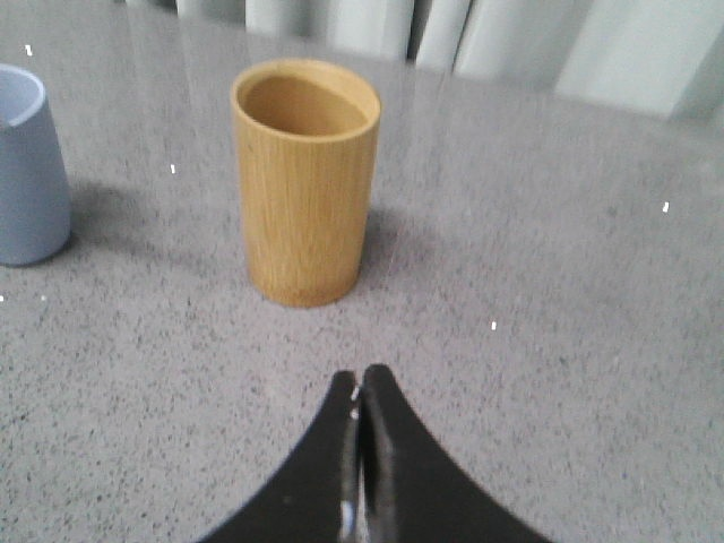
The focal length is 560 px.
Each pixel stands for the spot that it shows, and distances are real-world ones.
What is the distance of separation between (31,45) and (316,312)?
1.462 feet

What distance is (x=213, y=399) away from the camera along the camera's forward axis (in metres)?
0.311

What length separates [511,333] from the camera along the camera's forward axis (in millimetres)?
368

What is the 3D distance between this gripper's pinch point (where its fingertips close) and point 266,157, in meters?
0.192

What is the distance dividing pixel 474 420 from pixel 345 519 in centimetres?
27.1

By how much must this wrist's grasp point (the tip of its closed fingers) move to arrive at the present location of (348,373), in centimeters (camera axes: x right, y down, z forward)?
(-0.5, -0.9, -0.8)

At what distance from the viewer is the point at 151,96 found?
526mm

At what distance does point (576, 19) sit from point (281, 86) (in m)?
0.411

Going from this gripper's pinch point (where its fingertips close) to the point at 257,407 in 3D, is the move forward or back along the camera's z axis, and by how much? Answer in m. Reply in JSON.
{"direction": "forward", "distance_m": 0.194}

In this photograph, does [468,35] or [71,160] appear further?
[468,35]

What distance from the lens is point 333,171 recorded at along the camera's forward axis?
28.7cm

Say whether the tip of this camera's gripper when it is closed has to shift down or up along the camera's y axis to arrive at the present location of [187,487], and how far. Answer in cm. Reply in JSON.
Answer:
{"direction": "down", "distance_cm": 8.1}

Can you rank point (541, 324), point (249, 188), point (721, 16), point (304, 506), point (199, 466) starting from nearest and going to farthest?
1. point (304, 506)
2. point (199, 466)
3. point (249, 188)
4. point (541, 324)
5. point (721, 16)

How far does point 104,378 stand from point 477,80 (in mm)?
482

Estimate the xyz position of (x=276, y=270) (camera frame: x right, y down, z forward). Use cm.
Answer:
(-5.0, 0.8, 34.1)

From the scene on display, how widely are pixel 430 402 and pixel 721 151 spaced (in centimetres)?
44.3

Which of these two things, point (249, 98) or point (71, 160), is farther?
point (71, 160)

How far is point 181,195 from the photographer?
0.431 meters

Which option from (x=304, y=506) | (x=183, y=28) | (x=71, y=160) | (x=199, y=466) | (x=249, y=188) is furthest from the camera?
(x=183, y=28)

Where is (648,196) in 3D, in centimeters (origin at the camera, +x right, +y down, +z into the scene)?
(25.6, -5.5, 49.5)

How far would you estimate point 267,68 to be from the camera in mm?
322

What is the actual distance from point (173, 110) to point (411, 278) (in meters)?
0.282

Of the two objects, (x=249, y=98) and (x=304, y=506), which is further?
(x=249, y=98)

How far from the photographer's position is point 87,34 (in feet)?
1.960

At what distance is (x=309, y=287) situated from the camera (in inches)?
13.73

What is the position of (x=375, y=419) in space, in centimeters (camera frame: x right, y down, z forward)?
(0.3, 2.6, 9.0)

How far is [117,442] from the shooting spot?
28.9 centimetres
